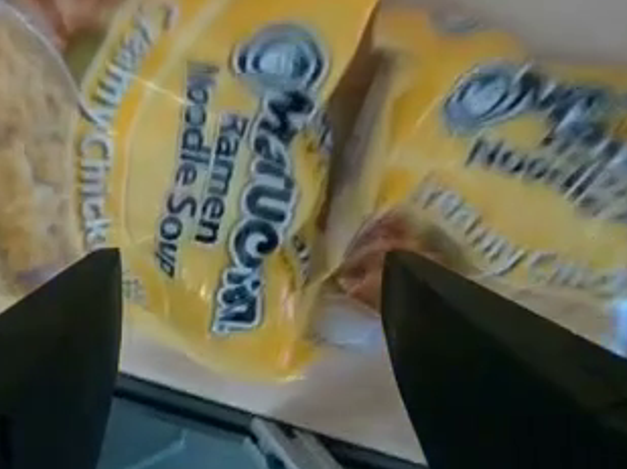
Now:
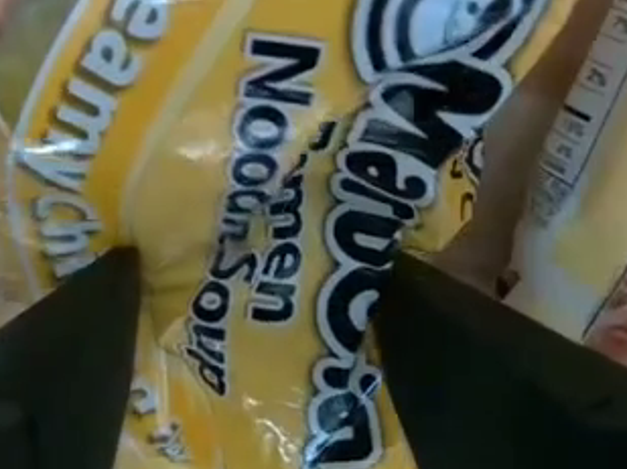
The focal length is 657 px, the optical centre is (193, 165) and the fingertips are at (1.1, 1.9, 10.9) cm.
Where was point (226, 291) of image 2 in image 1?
[180, 223]
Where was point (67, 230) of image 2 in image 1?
[95, 164]
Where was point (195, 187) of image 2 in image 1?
[163, 145]
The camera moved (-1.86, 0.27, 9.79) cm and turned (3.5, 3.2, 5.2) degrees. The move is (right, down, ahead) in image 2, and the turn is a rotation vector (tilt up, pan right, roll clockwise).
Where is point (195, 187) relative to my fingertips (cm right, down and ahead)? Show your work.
In image 1: (163, 145)
Lens distortion: small
Corrected for the turn = (163, 145) rotated by (-3.5, -3.2, -5.2) degrees = (126, 190)
Shift in x = 126 - 195 = -69 px
Pixels from centre = 126 - 193 = -67 px
Depth = (focal length * move right - pixels from centre * move ahead) / shift = (657 * (-1.86) - (-67) * 9.79) / (-69) = (-1222.02 - (-655.93)) / (-69) = -566.09 / (-69) = 8.2 cm
Right of the camera = (x - centre x) * depth / focal length = (195 - 193) * 8.2 / 657 = 0.0 cm
Down from the camera = (y - centre y) * depth / focal length = (187 - 165) * 8.2 / 657 = 0.3 cm
From the fingertips = (right, down, depth) - fingertips = (0.0, 0.3, 8.2) - (1.1, 1.9, 10.9) = (-1.1, -1.6, -2.7) cm
Would the fingertips close on that exact spot? no
